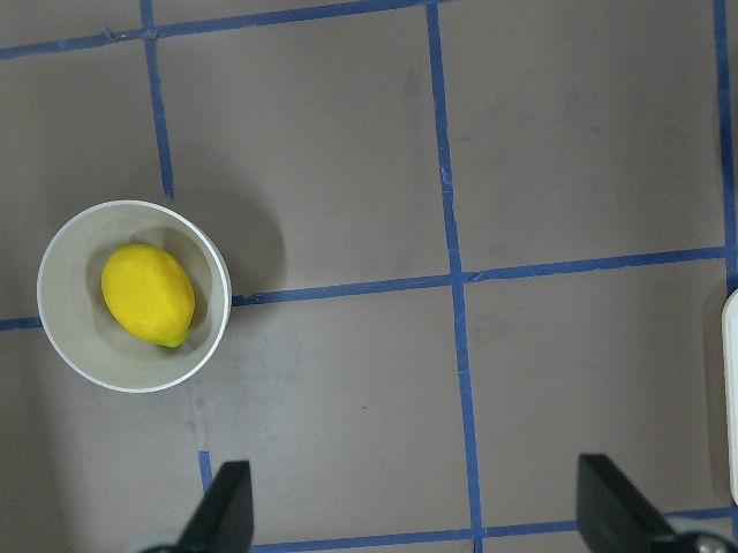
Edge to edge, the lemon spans 7.7 centimetres.
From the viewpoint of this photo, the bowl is 43.1 centimetres away.
